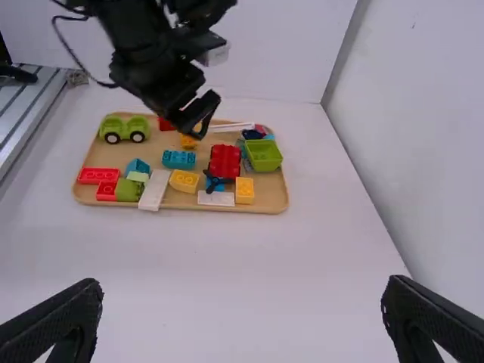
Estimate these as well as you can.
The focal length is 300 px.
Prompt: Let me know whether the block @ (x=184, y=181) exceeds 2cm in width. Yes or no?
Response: Yes.

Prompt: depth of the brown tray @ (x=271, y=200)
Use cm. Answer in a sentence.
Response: Seen from the camera, the brown tray @ (x=271, y=200) lies at a depth of 55.7cm.

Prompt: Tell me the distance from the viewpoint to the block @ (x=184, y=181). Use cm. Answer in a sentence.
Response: The camera sees the block @ (x=184, y=181) at a depth of 52.9cm.

